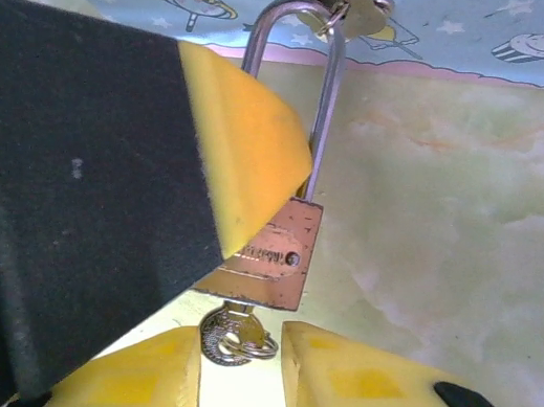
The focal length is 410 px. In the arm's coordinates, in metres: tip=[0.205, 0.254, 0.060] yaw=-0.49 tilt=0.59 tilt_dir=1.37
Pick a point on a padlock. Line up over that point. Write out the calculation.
Padlock: at (264, 274)
Going straight down, the gripper lands at: (242, 341)
Offset right in the image ≈ 0.006 m
Offset up in the image ≈ 0.016 m
Image right, in the arm's axes = (cos(yaw), sin(yaw)) = (cos(-0.49), sin(-0.49)) = (0.882, -0.471)
Image up, in the arm's axes = (-sin(yaw), cos(yaw)) = (0.471, 0.882)
Move = offset right · image right + offset up · image up = 0.006 · (0.882, -0.471) + 0.016 · (0.471, 0.882) = (0.013, 0.011) m
Target = tip + move = (0.205, 0.254) + (0.013, 0.011) = (0.218, 0.265) m
Distance to move = √(0.013² + 0.011²) = 0.017 m
Lined up to begin with (within 0.02 m)? 0.017 < 0.02, so yes
